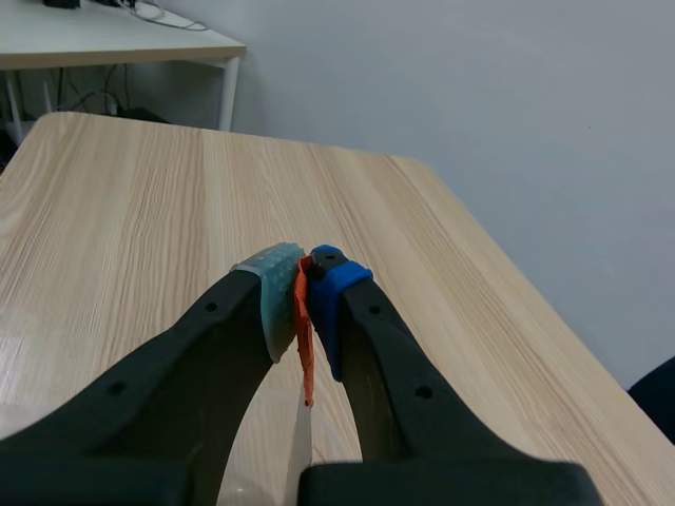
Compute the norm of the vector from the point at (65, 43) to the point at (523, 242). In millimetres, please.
1001 millimetres.
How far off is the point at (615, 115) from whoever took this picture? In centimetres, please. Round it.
76 centimetres.
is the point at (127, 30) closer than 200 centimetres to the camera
Yes.
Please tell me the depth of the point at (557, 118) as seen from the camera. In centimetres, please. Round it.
81 centimetres.
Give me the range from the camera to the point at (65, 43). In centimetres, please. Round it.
74 centimetres.
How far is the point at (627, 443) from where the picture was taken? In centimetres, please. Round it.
37 centimetres.
